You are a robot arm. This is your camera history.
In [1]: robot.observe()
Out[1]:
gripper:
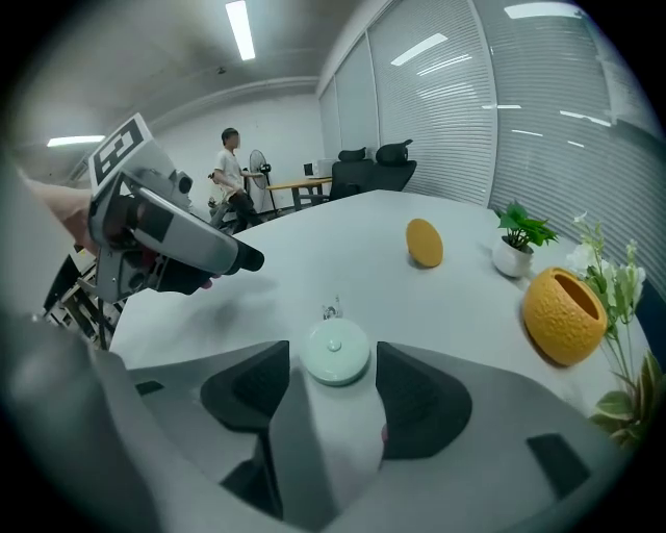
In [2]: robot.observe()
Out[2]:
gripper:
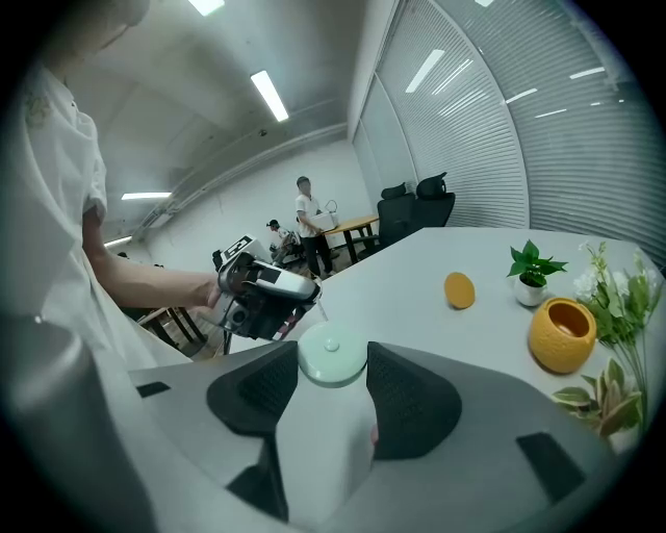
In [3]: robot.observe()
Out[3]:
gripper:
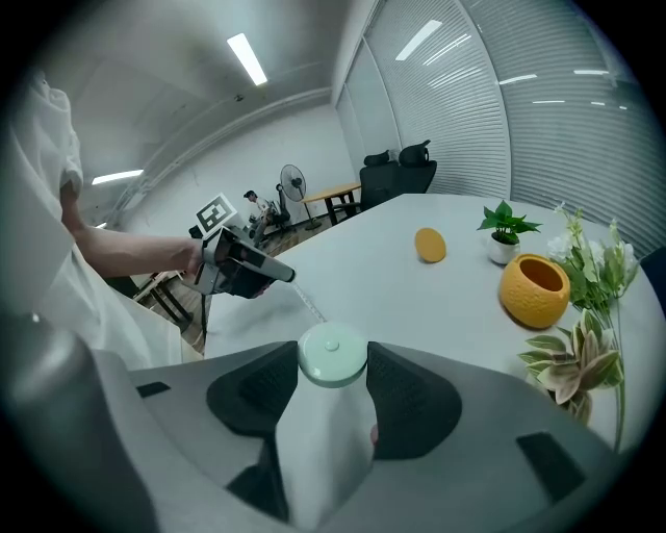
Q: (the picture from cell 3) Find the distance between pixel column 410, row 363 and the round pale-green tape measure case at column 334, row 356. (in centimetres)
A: Approximately 5.2 cm
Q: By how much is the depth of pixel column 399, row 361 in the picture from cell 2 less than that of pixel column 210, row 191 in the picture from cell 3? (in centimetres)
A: 302.7 cm
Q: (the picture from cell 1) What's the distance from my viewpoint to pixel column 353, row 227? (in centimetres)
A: Approximately 33.6 cm
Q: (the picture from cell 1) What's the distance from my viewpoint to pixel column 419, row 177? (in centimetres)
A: Approximately 100.7 cm
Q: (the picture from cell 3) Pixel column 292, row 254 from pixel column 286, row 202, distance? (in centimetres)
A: Approximately 365.3 cm
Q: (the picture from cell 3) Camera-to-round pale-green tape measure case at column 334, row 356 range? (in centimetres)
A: Approximately 9.7 cm
